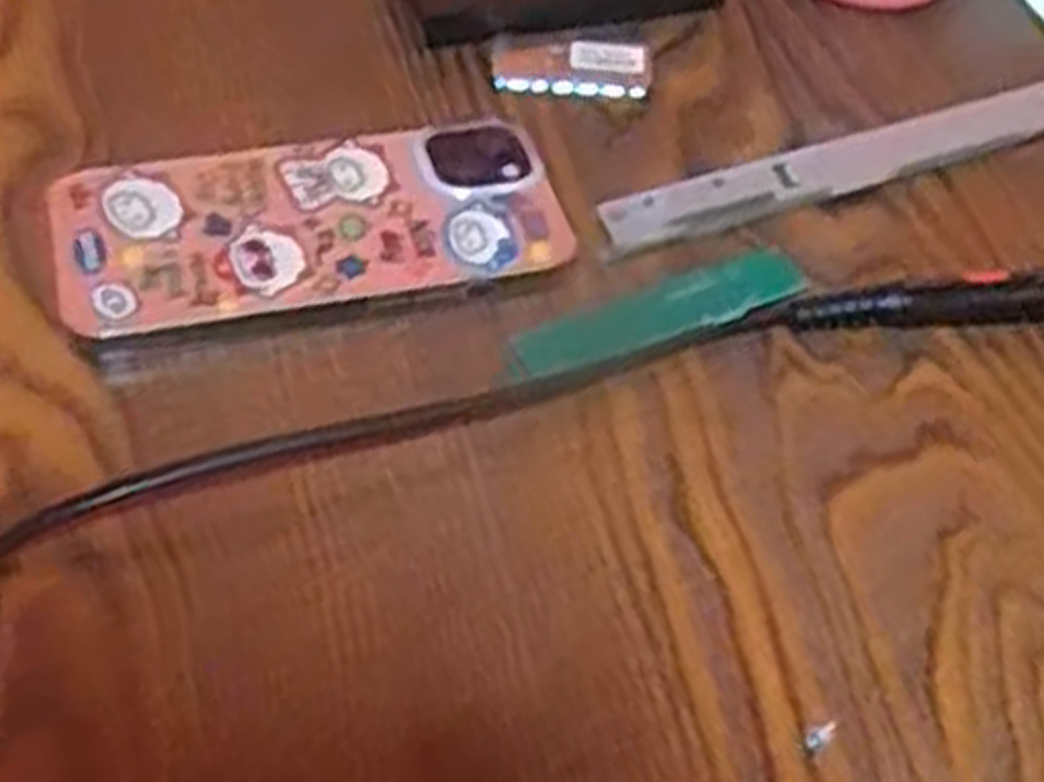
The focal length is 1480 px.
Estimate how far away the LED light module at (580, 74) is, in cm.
49.8
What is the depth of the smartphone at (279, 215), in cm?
43.3
